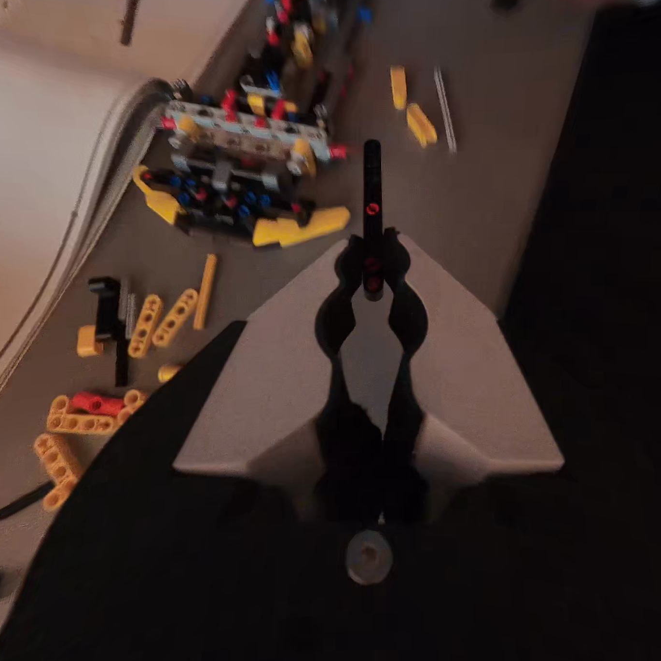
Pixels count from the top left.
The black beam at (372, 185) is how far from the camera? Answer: 13.5 cm.
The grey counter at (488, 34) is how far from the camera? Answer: 21.6 cm.
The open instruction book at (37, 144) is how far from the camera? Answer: 21.7 cm.
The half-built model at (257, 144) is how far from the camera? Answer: 20.2 cm.
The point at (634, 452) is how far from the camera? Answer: 6.3 cm.
